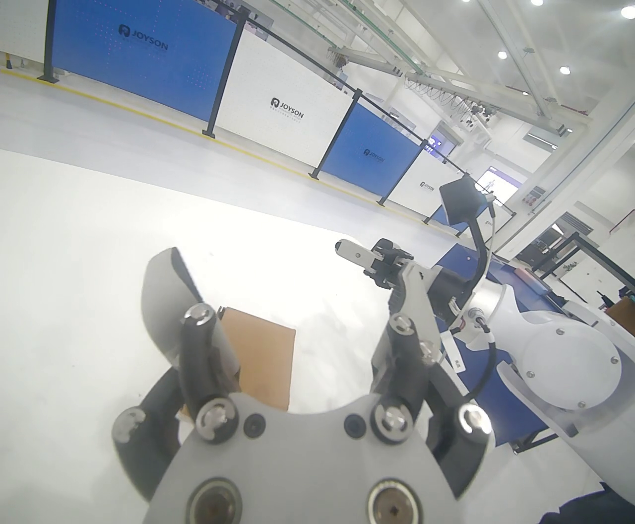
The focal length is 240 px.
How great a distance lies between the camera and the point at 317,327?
0.402 meters

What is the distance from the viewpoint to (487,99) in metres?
4.756

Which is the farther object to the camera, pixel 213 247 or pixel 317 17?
pixel 317 17

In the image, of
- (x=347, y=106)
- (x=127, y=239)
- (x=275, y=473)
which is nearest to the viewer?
(x=275, y=473)

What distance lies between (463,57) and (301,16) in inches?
129.77

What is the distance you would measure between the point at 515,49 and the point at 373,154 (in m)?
3.386

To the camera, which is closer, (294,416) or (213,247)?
(294,416)

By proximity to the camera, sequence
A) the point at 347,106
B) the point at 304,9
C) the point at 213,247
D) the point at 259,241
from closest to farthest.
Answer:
the point at 213,247
the point at 259,241
the point at 347,106
the point at 304,9

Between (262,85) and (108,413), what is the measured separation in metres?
3.087

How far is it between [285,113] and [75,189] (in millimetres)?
2904

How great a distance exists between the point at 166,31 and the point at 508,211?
6684mm

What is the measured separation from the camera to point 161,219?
0.411m

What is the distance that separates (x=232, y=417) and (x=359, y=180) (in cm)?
403.3

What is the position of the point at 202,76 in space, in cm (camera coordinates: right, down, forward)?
(-110.2, -191.2, 235.3)

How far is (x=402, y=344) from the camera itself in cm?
8.4

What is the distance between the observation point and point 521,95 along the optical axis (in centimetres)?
447.8

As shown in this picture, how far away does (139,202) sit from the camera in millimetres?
413

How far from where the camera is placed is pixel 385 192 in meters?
4.066

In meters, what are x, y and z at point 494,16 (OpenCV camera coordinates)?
(2.971, -3.921, 3.295)

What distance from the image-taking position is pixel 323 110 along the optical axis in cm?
283.2

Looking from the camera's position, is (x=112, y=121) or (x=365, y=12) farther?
(x=365, y=12)

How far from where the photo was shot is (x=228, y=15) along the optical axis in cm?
210.3

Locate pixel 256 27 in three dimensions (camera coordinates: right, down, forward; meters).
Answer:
(-0.498, -2.236, 2.136)
